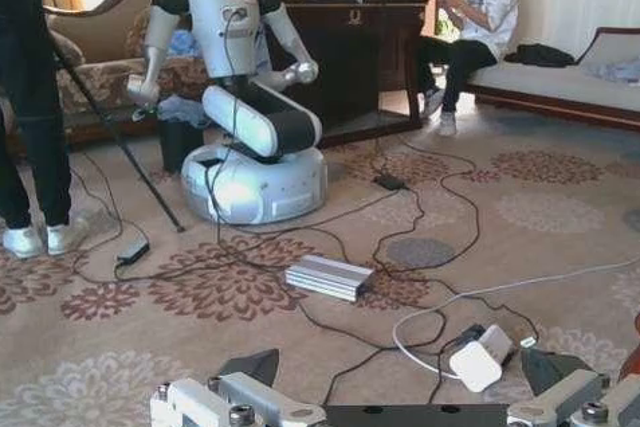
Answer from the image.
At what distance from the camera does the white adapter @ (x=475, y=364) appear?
121.4 centimetres.
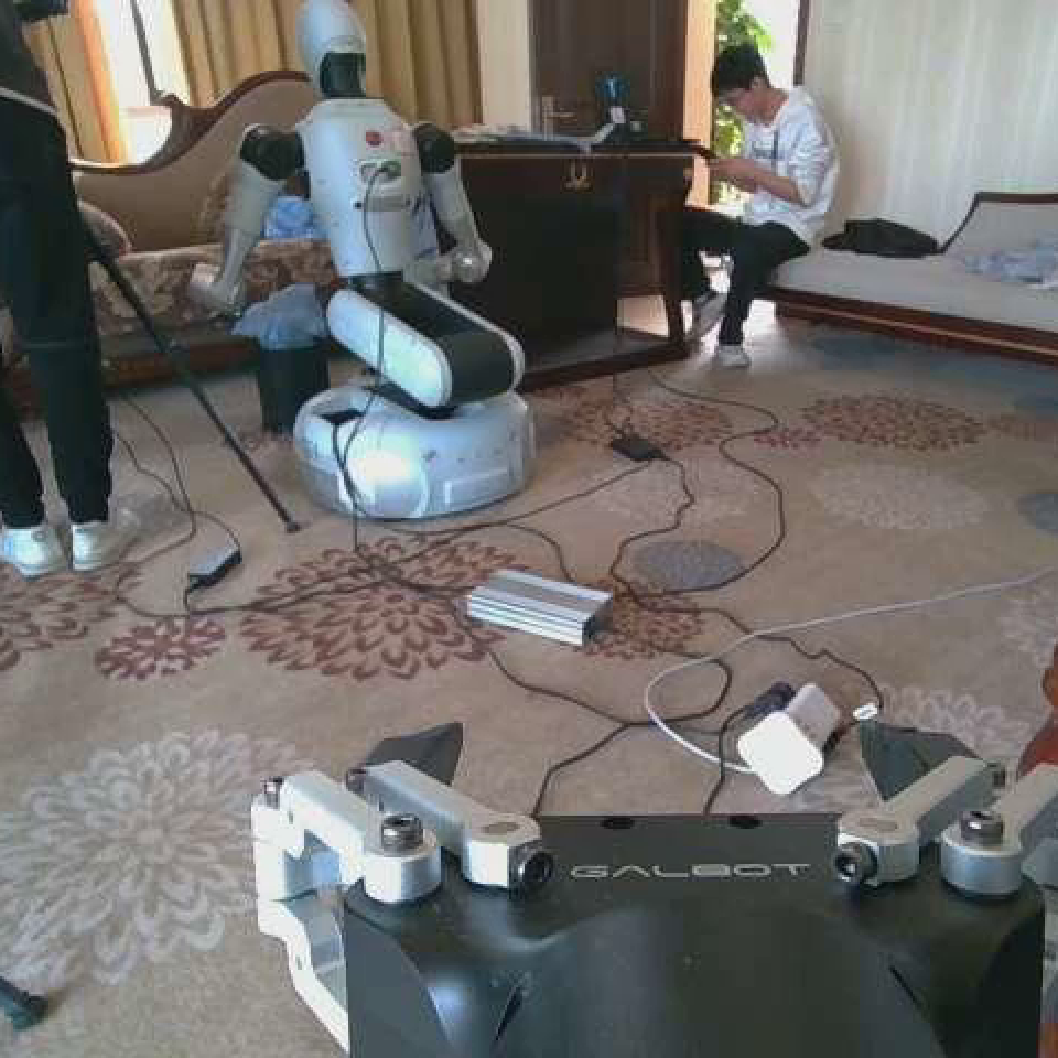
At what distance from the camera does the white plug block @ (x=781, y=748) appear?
121.6 centimetres.
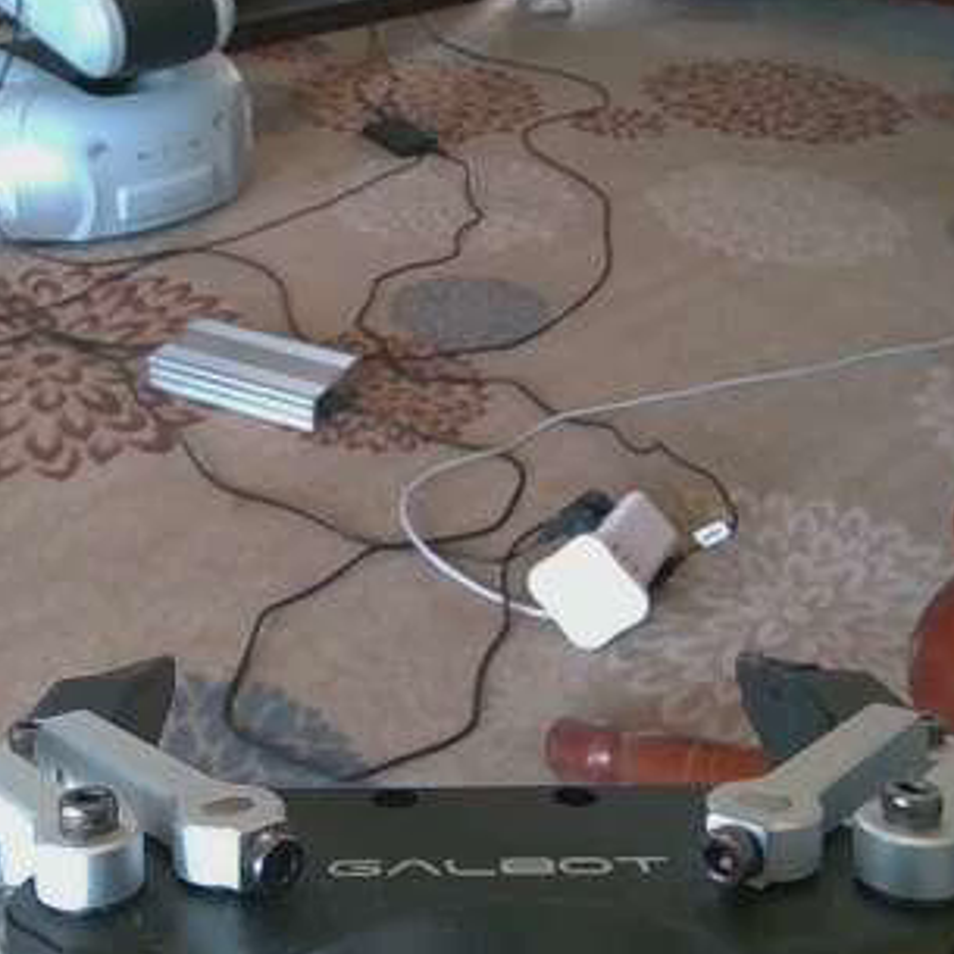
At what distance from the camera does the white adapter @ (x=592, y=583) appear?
121.8 centimetres.
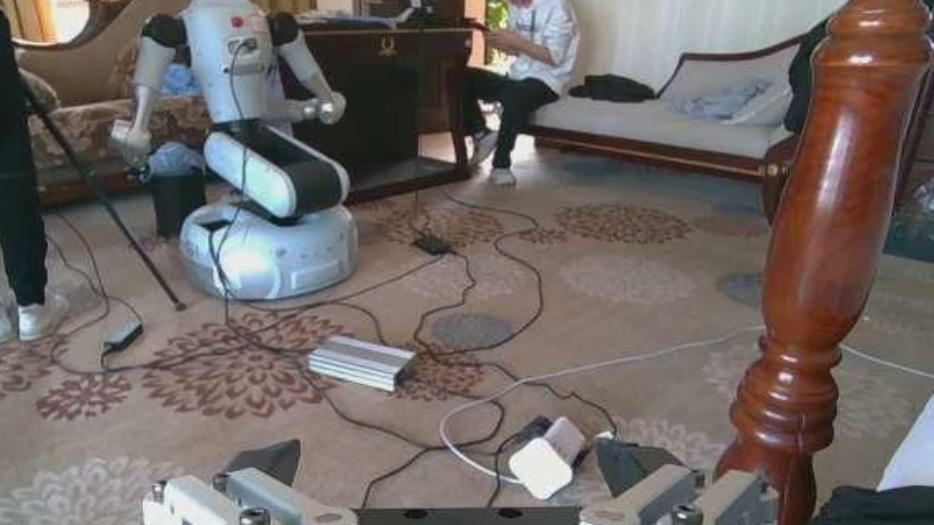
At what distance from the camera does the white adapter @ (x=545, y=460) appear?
122.4 centimetres.
